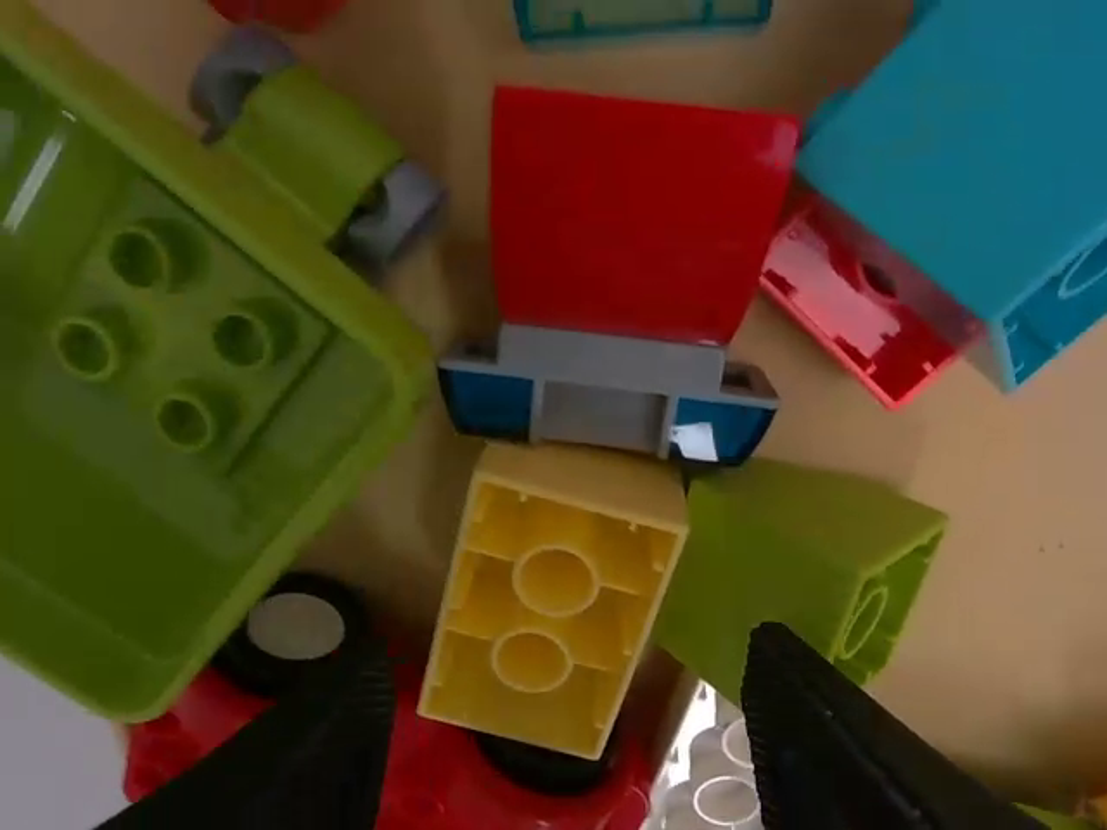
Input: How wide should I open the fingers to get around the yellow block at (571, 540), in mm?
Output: ~30 mm
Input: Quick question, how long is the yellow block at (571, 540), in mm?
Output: ~48 mm
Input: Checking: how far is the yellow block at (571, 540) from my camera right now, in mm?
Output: ~96 mm
